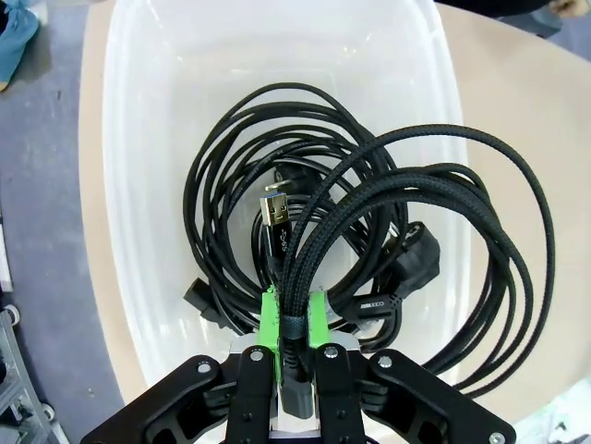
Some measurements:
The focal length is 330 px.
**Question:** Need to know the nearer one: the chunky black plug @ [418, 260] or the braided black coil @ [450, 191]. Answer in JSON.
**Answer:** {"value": "braided black coil"}

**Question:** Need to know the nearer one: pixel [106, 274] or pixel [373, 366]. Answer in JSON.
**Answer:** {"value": "pixel [373, 366]"}

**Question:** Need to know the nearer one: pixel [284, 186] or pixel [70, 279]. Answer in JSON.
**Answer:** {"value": "pixel [284, 186]"}

